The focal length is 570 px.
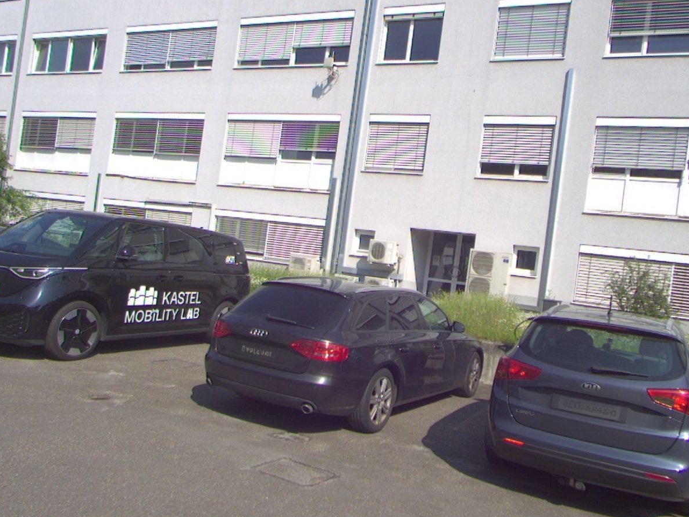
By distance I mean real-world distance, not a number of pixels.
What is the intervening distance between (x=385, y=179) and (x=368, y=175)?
0.57m

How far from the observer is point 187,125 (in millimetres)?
20394

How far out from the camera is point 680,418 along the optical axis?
3.77 metres

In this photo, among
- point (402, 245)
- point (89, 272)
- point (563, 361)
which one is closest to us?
point (563, 361)

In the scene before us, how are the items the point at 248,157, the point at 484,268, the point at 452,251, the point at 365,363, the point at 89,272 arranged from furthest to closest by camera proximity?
the point at 248,157 → the point at 452,251 → the point at 484,268 → the point at 89,272 → the point at 365,363

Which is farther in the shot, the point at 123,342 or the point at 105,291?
the point at 123,342

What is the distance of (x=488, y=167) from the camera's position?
17370 millimetres

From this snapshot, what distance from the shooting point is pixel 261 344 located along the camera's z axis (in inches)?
214

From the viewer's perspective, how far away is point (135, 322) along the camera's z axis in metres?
8.27

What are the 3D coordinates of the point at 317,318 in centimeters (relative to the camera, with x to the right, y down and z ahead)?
(-24, 54, 541)

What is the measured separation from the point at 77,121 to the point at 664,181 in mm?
20561

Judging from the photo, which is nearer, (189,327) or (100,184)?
(189,327)

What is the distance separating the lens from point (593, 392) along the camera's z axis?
3986 millimetres

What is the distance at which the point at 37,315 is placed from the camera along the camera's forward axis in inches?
274

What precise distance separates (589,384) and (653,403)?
44 cm

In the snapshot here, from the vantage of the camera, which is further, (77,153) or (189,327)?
(77,153)

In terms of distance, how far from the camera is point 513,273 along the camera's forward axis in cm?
1475

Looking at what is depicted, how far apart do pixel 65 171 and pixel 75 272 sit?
1783cm

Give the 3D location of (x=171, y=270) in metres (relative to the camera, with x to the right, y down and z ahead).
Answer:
(-2.53, 0.18, 8.71)

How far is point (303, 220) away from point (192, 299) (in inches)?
345

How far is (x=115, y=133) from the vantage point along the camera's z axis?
22.0 meters

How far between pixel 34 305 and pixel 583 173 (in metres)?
12.1

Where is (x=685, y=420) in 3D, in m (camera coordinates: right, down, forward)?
(2.36, 1.07, 3.77)
